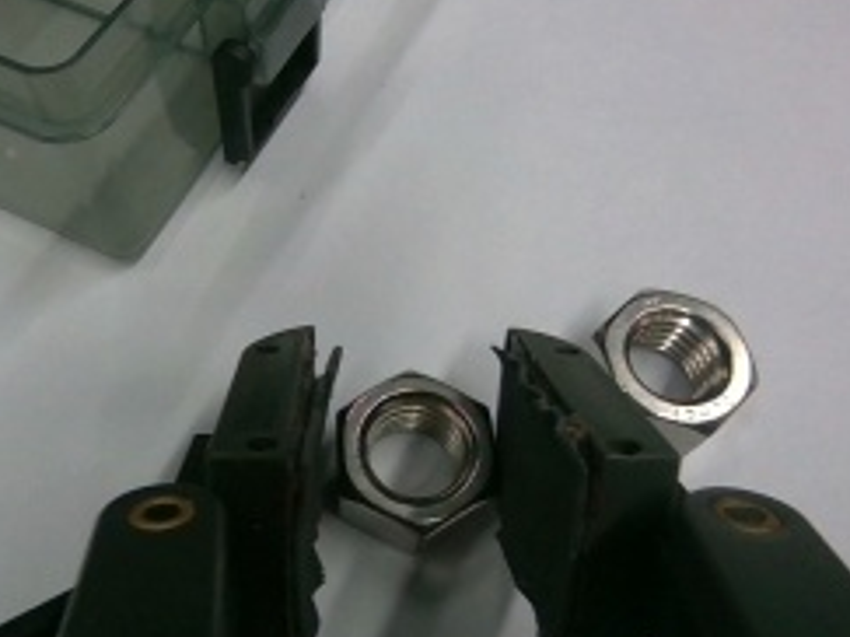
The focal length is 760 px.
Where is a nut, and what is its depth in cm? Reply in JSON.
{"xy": [418, 407], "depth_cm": 9.8}
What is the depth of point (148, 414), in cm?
11.2
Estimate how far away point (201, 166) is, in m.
0.127
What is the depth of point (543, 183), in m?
0.132
